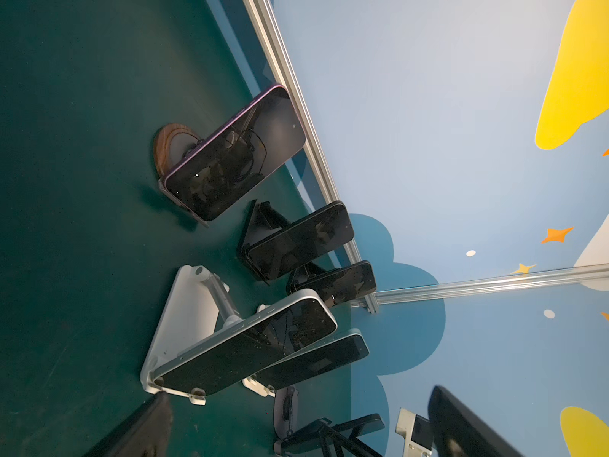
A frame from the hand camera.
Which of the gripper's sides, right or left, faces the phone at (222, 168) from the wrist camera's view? left
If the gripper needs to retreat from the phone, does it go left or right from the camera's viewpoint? right
